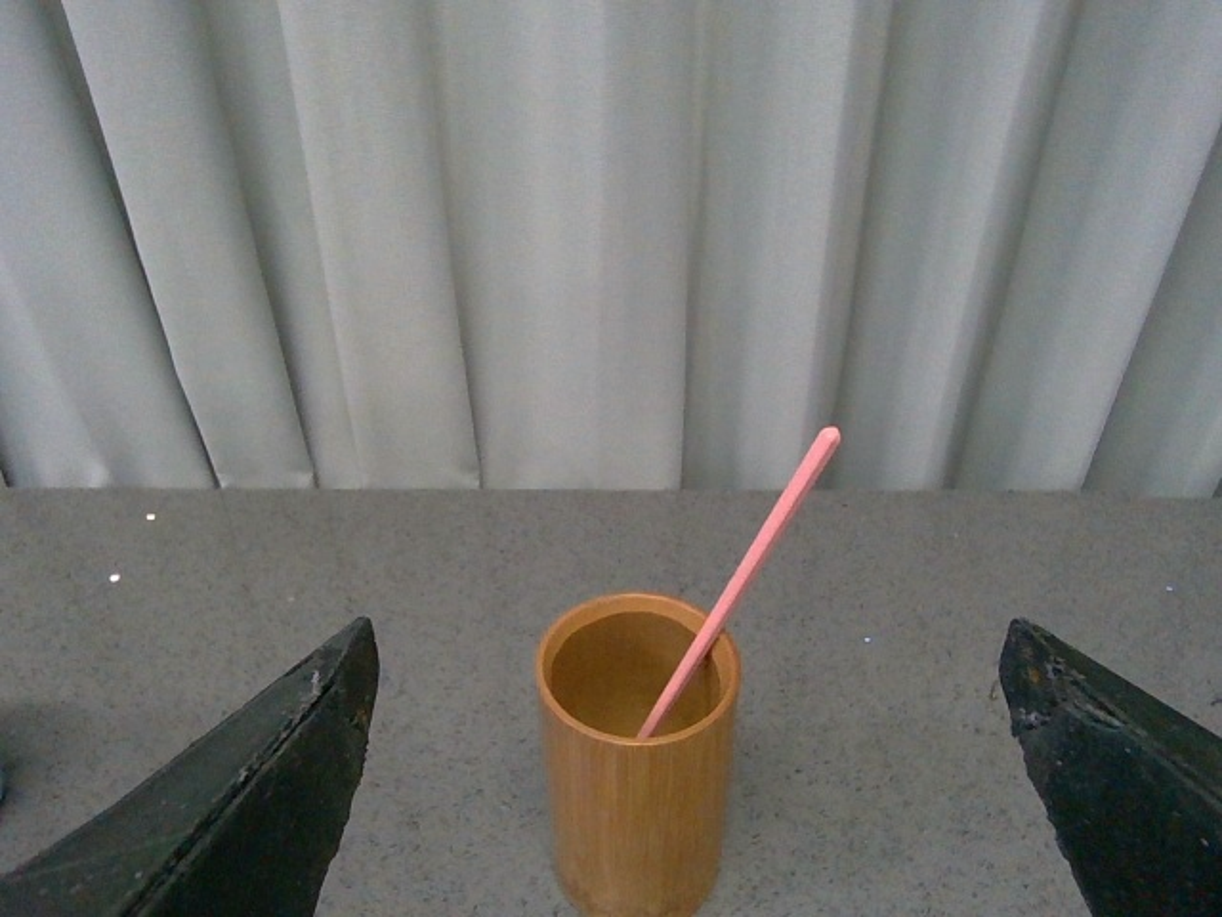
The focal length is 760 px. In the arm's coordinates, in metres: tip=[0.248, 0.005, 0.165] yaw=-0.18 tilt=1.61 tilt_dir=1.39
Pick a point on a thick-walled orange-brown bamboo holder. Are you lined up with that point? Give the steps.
Thick-walled orange-brown bamboo holder: at (638, 803)
Where the gripper would land if it went straight down: below the picture
Gap right in the picture: about -0.003 m
Gap up in the picture: about 0.113 m
Picture right, in the arm's axes = (cos(yaw), sin(yaw)) = (cos(-0.18), sin(-0.18)) = (0.984, -0.179)
Picture up, in the arm's axes = (-sin(yaw), cos(yaw)) = (0.179, 0.984)
Move = gap right * picture right + gap up * picture up = -0.003 * (0.984, -0.179) + 0.113 * (0.179, 0.984) = (0.017, 0.112) m
New position = tip + move = (0.248, 0.005) + (0.017, 0.112) = (0.265, 0.117) m
Length of the move = sqrt(0.017^2 + 0.112^2) = 0.113 m
Lined up (within 0.02 m)? 0.113 >= 0.02, so no
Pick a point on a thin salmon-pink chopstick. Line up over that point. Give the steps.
Thin salmon-pink chopstick: at (825, 444)
Where the gripper would land if it went straight down: below the picture
Gap right in the picture: about 0.070 m
Gap up in the picture: about 0.179 m
Picture right, in the arm's axes = (cos(yaw), sin(yaw)) = (cos(-0.18), sin(-0.18)) = (0.984, -0.179)
Picture up, in the arm's axes = (-sin(yaw), cos(yaw)) = (0.179, 0.984)
Move = gap right * picture right + gap up * picture up = 0.070 * (0.984, -0.179) + 0.179 * (0.179, 0.984) = (0.101, 0.164) m
New position = tip + move = (0.248, 0.005) + (0.101, 0.164) = (0.349, 0.169) m
Length of the move = sqrt(0.101^2 + 0.164^2) = 0.193 m
Lined up to begin with (within 0.02 m)? 0.193 >= 0.02, so no
